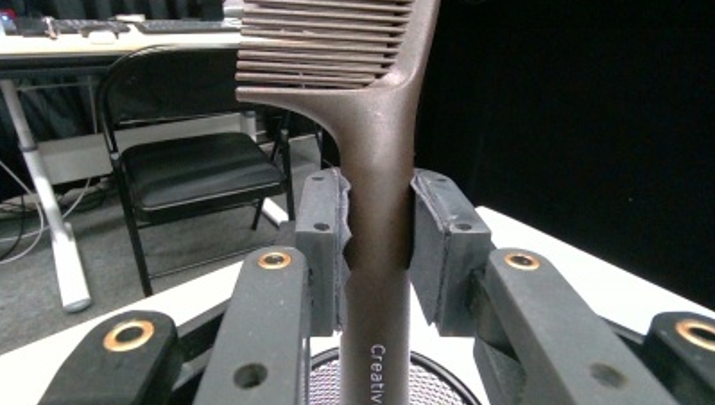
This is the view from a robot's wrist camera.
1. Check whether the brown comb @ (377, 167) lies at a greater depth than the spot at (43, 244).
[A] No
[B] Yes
[A] No
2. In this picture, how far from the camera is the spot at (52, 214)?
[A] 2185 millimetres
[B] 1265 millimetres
[B] 1265 millimetres
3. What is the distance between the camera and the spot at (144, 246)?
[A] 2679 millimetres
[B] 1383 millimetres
[B] 1383 millimetres
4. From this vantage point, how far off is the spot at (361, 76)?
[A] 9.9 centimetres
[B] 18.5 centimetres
[A] 9.9 centimetres
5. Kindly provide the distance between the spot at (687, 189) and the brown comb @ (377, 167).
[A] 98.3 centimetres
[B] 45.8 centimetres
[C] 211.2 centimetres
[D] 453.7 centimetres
[A] 98.3 centimetres
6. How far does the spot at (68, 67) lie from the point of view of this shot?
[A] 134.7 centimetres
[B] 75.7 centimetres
[B] 75.7 centimetres
